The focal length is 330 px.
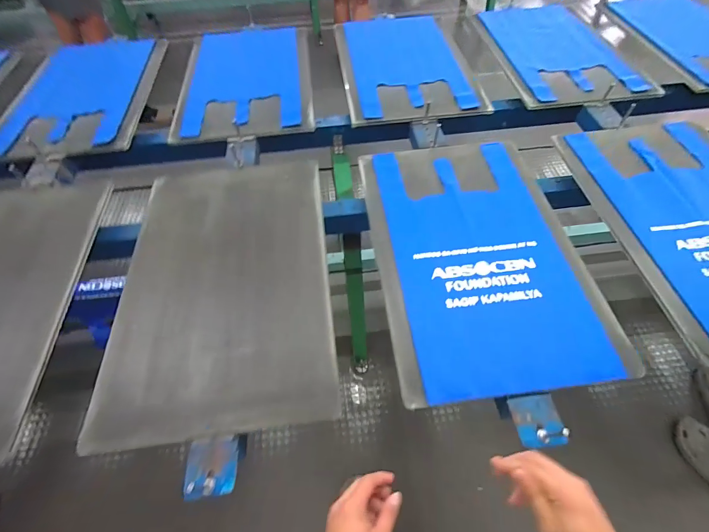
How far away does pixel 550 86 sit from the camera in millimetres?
1004

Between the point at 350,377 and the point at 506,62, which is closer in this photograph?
the point at 506,62

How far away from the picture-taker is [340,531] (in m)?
0.408

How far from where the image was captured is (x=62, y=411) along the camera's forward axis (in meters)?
1.327

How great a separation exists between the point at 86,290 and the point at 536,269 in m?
1.477

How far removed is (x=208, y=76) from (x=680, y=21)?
1704mm

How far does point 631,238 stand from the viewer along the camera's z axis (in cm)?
69.6

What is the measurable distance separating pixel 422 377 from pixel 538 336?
0.743ft

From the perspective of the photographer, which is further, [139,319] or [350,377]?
[350,377]

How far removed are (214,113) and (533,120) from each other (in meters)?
0.954

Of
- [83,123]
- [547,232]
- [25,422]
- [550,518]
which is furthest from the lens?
[25,422]

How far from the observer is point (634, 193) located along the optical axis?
0.766 meters

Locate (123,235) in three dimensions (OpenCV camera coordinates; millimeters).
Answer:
(-919, -122, 1315)

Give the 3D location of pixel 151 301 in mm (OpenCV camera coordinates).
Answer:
(-382, 67, 623)

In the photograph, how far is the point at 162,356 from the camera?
1.934 feet

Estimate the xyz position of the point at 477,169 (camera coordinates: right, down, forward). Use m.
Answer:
(0.297, -0.232, 0.800)

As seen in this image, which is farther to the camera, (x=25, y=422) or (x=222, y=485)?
(x=25, y=422)

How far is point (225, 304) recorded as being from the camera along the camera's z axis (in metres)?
0.619

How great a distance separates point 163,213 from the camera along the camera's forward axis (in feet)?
2.310

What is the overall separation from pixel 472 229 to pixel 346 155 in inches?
20.14

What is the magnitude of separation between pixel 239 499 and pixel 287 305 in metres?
1.358

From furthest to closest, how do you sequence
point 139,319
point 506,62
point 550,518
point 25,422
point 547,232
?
1. point 25,422
2. point 506,62
3. point 547,232
4. point 139,319
5. point 550,518

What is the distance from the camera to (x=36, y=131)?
893 millimetres
